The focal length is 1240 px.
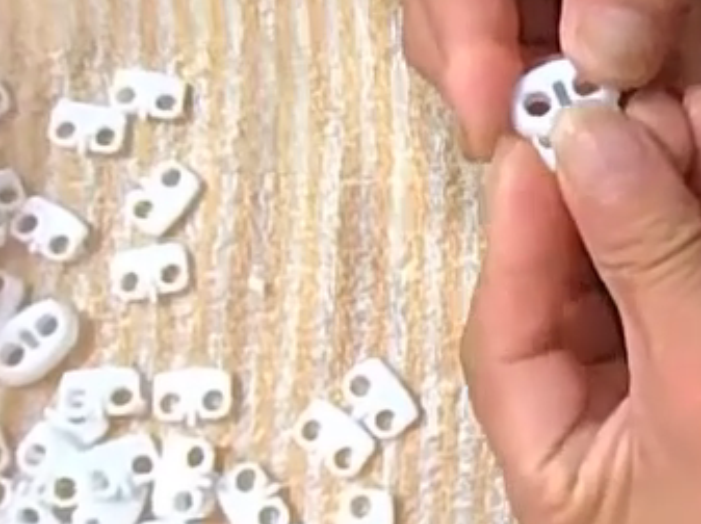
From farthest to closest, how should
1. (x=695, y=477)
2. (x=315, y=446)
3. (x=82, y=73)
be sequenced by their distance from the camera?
(x=82, y=73)
(x=315, y=446)
(x=695, y=477)

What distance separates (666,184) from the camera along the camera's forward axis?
0.741 ft

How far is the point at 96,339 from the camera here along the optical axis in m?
0.308

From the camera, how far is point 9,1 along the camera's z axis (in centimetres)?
33.2

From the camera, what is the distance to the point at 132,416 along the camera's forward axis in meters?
0.301

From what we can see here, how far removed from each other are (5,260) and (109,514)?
2.67 inches

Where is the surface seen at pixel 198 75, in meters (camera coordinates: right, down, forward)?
(-0.039, -0.048, 0.322)

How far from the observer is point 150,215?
312 millimetres

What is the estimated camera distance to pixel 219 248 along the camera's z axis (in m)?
0.310

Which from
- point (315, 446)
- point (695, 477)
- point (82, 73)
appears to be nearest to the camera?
point (695, 477)

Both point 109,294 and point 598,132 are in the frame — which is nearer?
point 598,132

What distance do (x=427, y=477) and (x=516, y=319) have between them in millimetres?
67

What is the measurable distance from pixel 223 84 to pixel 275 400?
8.3cm

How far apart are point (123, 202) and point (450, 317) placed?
0.283 feet

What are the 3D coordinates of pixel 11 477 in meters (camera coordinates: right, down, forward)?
(-0.078, 0.049, 0.300)

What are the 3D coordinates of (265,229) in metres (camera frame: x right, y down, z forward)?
(-0.021, -0.008, 0.310)

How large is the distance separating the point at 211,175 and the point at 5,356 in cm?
6.4

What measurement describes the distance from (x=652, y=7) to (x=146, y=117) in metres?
0.140

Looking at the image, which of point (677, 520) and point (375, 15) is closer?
point (677, 520)

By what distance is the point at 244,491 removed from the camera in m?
0.293

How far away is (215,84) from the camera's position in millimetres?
321

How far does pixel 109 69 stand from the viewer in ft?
1.064

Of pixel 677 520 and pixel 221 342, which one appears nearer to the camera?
pixel 677 520
